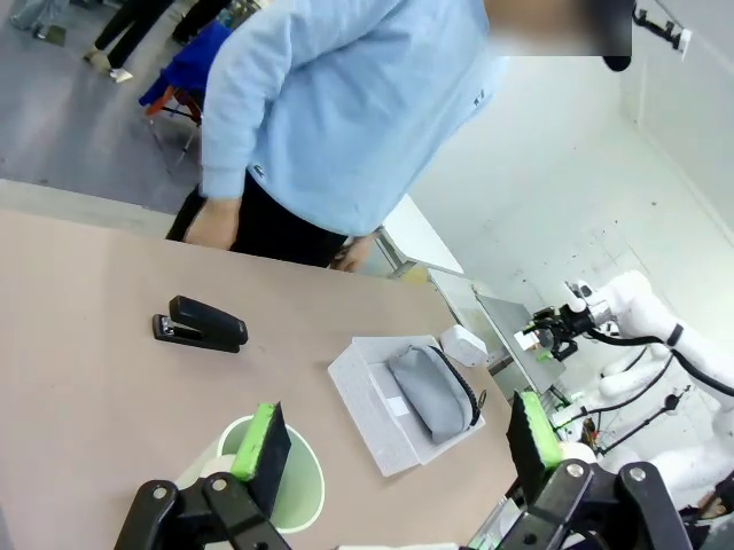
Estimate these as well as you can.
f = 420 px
**Determine whether the pale green cup at x=301, y=487 is positioned farther from the camera than the spot at pixel x=129, y=260. Answer yes or no.**
no

**Give me the range from the camera to the grey zip pouch at x=427, y=391. Use millimeters.**
approximately 740 millimetres

**What's the z-distance of the spot at pixel x=412, y=164 from the camera? Use millimeters.**
approximately 746 millimetres

**I want the one farther from the camera, the spot at pixel x=723, y=319 or the spot at pixel x=443, y=335.**
the spot at pixel x=723, y=319

**What's the distance from my viewpoint to the spot at pixel x=94, y=146? Use millimeters.**
approximately 1653 millimetres

**How far from the camera would you say the spot at pixel x=496, y=172 is? Use millimeters.**
approximately 3022 millimetres

**What distance is the spot at pixel x=173, y=454 from the camera at? Use millimeters.**
approximately 364 millimetres

